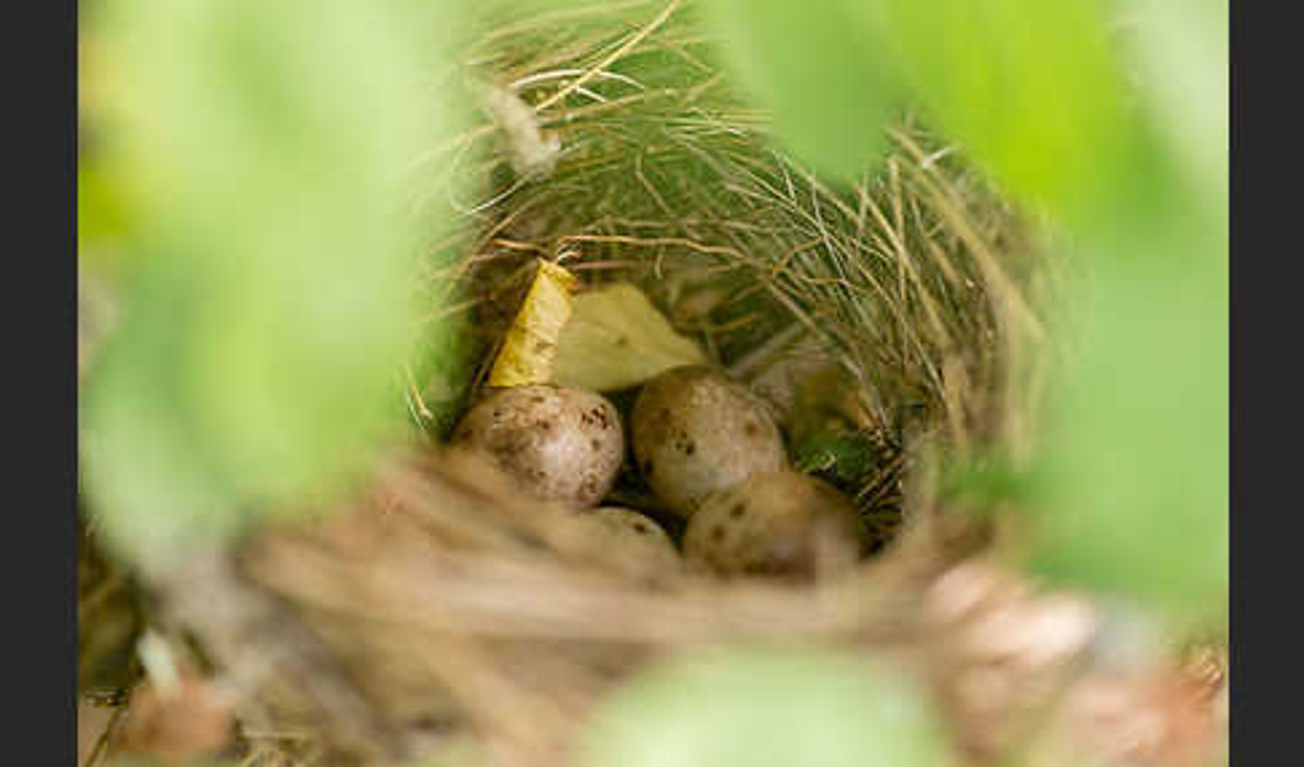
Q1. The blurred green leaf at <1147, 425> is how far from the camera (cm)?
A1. 16.7 cm.

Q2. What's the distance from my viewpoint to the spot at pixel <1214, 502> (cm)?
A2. 17.1 cm.

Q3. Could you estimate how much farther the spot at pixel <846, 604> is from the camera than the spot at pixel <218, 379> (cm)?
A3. 2.6 cm.

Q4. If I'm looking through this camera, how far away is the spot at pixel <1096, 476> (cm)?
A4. 16.9 cm.

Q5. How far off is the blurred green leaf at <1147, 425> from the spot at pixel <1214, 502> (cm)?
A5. 1.1 cm.

